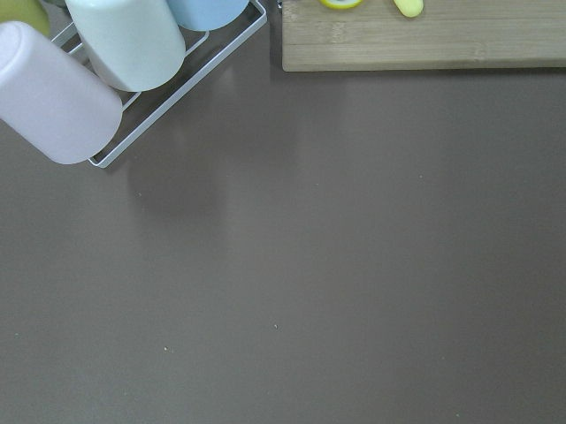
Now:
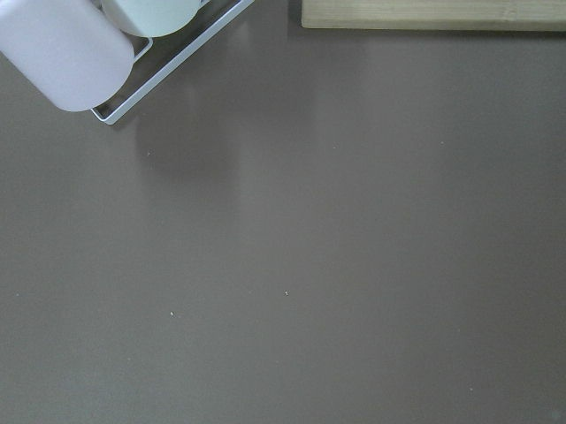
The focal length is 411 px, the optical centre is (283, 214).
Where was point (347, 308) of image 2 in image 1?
[334, 339]
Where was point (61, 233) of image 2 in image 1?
[58, 273]
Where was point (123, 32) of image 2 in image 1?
[112, 88]
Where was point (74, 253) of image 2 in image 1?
[71, 291]
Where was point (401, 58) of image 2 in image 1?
[379, 97]
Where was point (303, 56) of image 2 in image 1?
[286, 97]
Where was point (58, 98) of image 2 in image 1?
[52, 153]
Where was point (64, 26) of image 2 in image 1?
[55, 91]
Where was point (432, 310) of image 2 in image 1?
[417, 338]
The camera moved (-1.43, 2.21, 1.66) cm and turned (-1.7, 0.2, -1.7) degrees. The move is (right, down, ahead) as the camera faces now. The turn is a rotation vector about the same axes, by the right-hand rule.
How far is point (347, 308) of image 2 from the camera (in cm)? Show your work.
Match in image 1: (334, 339)
Lens distortion: small
Corrected for the turn = (334, 339) rotated by (1.7, -0.2, 1.7) degrees = (329, 327)
Parallax in y = 327 - 308 = 19 px
Pixels from centre = 327 - 214 = 113 px
Depth = (focal length * move down - pixels from centre * move ahead) / parallax = (411 * 2.21 - 113 * 1.66) / 19 = (908.31 - 187.58) / 19 = 720.73 / 19 = 37.9 cm
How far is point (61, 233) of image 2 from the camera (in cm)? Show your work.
Match in image 1: (58, 273)
Lens distortion: small
Corrected for the turn = (58, 273) rotated by (1.7, -0.2, 1.7) degrees = (55, 254)
Parallax in y = 254 - 233 = 21 px
Pixels from centre = 254 - 214 = 40 px
Depth = (focal length * move down - pixels from centre * move ahead) / parallax = (411 * 2.21 - 40 * 1.66) / 21 = (908.31 - 66.4) / 21 = 841.91 / 21 = 40.1 cm
